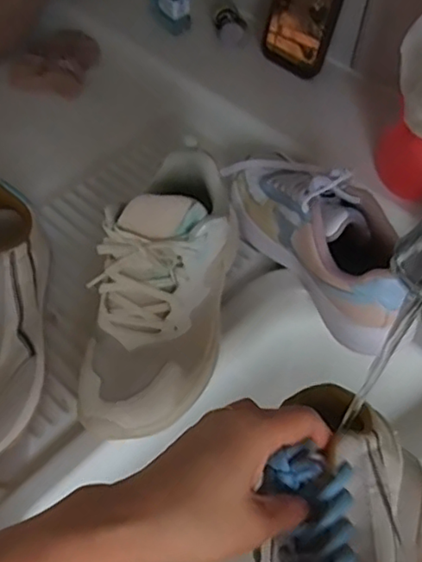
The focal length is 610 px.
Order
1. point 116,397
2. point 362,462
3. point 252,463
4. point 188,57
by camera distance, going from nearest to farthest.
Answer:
1. point 252,463
2. point 362,462
3. point 116,397
4. point 188,57

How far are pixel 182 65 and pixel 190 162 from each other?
25.4cm

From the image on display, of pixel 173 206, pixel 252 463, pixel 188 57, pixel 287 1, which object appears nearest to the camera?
pixel 252 463

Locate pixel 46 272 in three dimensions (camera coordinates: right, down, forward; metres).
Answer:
(-0.145, -0.007, 0.536)

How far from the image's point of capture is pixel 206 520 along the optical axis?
11.01 inches

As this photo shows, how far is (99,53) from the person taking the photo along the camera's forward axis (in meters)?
0.736

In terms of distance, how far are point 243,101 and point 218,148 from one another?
6.7 cm

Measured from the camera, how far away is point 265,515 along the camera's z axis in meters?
0.296

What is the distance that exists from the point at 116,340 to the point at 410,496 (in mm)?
229

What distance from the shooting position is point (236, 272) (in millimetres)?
575

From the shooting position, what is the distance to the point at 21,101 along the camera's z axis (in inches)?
27.29

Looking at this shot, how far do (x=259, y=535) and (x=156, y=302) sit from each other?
209 millimetres

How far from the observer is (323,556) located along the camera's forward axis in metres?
0.305

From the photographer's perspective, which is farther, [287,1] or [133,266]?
[287,1]

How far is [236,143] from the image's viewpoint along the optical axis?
682 mm

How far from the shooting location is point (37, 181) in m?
0.633

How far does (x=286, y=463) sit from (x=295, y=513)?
0.089 feet

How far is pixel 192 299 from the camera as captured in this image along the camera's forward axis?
47.0 cm

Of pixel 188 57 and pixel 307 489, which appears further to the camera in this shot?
pixel 188 57

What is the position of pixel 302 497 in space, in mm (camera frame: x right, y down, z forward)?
(51, 121, 337)

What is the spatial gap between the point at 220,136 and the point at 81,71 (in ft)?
0.618

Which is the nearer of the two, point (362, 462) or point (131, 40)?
point (362, 462)

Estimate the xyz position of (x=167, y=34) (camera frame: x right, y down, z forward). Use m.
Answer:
(-0.051, -0.290, 0.726)
